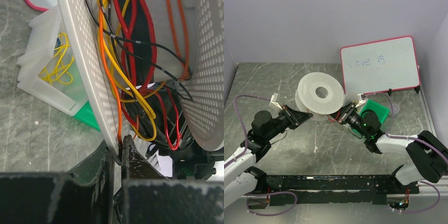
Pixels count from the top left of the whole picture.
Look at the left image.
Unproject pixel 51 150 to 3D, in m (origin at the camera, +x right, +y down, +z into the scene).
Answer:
(-0.108, 0.069, 0.374)

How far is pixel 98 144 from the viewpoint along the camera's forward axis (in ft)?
1.649

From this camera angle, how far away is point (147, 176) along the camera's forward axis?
0.074 metres

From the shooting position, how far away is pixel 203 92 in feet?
0.479

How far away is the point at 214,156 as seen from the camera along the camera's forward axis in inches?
12.43

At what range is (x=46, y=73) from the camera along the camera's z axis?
0.398 m

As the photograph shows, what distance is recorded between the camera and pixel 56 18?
337mm

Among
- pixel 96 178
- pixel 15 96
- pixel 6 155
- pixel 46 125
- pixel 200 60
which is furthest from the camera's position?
pixel 46 125

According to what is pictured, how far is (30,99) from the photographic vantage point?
35.7cm

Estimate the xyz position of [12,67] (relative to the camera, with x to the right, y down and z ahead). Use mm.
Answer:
(-162, -73, 341)

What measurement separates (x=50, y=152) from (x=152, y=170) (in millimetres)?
318

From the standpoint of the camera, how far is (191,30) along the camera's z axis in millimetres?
152

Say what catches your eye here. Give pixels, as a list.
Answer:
- thin orange cable [119,109]

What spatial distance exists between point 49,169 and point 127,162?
304 mm

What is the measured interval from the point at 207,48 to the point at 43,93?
0.887 ft

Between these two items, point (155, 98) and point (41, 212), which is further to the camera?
point (155, 98)

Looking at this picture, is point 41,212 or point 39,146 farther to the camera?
point 39,146

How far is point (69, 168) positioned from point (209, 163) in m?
0.261
